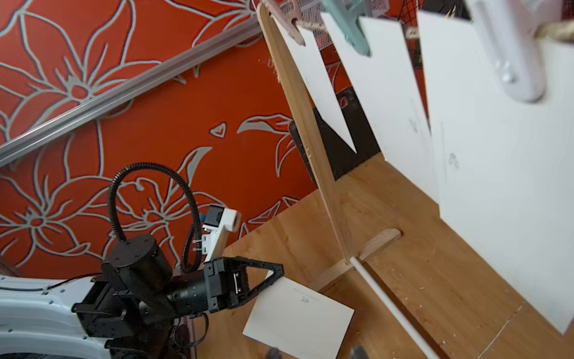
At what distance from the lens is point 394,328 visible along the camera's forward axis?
484mm

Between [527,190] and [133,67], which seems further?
[133,67]

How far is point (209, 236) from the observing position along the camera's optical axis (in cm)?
47.2

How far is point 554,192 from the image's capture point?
11.1cm

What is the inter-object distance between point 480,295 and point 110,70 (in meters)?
0.80

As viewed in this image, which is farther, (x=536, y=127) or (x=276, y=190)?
(x=276, y=190)

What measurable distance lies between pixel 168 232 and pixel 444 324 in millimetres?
680

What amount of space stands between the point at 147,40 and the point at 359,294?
0.64 metres

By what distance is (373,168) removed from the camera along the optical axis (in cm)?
85.4

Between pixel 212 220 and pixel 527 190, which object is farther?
pixel 212 220

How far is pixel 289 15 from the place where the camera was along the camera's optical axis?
297 mm

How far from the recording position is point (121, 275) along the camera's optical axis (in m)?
0.41

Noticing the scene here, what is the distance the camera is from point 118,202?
2.560 feet

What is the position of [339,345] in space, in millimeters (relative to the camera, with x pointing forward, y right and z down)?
(463, 82, 236)

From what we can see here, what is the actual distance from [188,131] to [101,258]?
0.37 m

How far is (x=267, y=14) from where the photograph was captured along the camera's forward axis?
1.209 ft

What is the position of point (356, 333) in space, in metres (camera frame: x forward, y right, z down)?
(0.506, 0.119, 0.241)

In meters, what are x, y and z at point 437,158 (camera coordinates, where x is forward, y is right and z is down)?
(0.182, 0.092, -0.012)

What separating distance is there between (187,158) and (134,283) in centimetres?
42.7

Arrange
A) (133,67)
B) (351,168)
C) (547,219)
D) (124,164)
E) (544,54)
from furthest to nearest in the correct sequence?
(351,168)
(124,164)
(133,67)
(547,219)
(544,54)

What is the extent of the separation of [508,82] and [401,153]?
0.492 ft

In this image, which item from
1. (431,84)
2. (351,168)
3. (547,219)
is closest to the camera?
(547,219)

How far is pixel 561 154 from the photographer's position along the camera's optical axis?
0.331 ft
